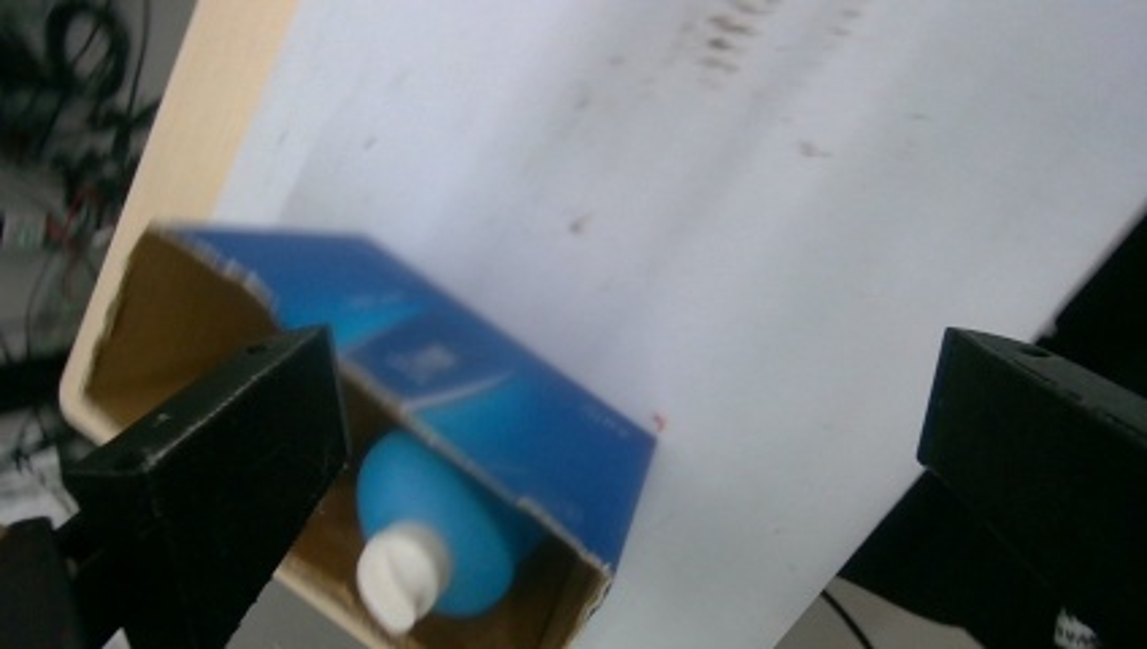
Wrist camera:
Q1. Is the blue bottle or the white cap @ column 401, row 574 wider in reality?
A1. blue bottle

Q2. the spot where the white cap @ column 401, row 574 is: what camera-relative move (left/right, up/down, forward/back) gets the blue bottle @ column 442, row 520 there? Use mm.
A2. 9 to the left, 11 down, 25 back

